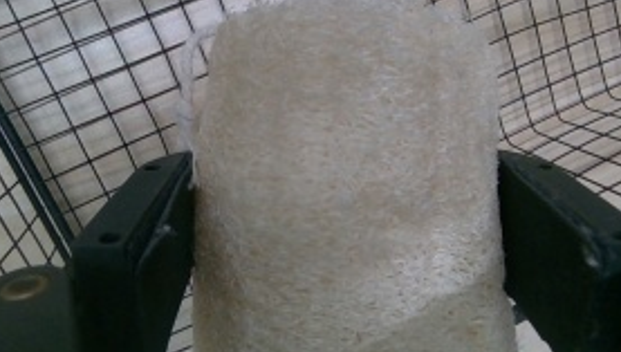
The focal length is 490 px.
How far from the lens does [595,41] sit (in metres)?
0.209

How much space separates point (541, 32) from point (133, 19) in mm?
162

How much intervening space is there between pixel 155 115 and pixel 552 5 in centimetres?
16.5

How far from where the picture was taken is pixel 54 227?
6.78 inches

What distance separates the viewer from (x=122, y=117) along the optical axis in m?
0.171

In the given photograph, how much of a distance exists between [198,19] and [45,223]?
0.091 metres

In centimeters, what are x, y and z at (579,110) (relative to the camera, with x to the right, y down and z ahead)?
(11.8, -2.9, 21.6)

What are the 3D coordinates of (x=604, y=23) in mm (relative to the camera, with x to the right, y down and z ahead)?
(126, -65, 208)

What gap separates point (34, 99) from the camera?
0.162m

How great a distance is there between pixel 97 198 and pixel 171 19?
0.070m

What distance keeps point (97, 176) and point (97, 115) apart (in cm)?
2.2

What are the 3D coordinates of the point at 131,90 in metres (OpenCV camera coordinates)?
(-0.064, -0.030, 0.169)

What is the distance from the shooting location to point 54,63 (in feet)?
0.527

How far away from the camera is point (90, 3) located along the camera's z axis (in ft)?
0.519

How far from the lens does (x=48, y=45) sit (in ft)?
0.520

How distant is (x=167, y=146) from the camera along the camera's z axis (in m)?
0.178

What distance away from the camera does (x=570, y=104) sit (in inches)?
8.42

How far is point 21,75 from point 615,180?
25.3 centimetres
